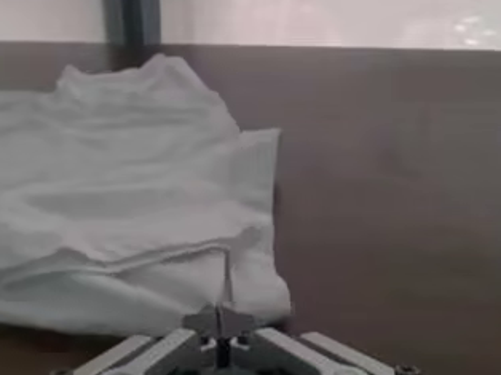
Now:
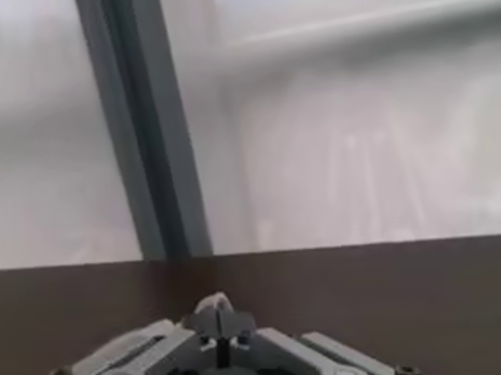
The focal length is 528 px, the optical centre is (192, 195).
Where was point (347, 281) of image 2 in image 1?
[253, 57]
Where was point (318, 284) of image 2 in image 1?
[235, 58]
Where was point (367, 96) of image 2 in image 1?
out of view
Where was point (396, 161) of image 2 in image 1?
[303, 12]
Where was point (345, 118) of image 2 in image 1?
out of view
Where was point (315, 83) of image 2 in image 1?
out of view
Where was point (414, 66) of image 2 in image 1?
out of view
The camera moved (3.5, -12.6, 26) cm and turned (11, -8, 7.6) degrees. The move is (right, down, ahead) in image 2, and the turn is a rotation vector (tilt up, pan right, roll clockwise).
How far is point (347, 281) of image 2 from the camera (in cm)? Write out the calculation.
Match in image 1: (253, 57)
Lens distortion: small
With the camera's turn undone = (253, 57) rotated by (-11, 8, -7.6) degrees = (314, 148)
Parallax in y = 148 - 281 = -133 px
Pixels from centre = 148 - 195 = -47 px
Depth = (focal length × move down - pixels from centre × move ahead) / parallax = (528 × (-12.6) - (-47) × 26) / (-133) = (-6652.8 - (-1222)) / (-133) = -5430.8 / (-133) = 40.8 cm
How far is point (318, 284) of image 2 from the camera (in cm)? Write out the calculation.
Match in image 1: (235, 58)
Lens distortion: small
With the camera's turn undone = (235, 58) rotated by (-11, 8, -7.6) degrees = (296, 151)
Parallax in y = 151 - 284 = -133 px
Pixels from centre = 151 - 195 = -44 px
Depth = (focal length × move down - pixels from centre × move ahead) / parallax = (528 × (-12.6) - (-44) × 26) / (-133) = (-6652.8 - (-1144)) / (-133) = -5508.8 / (-133) = 41.4 cm
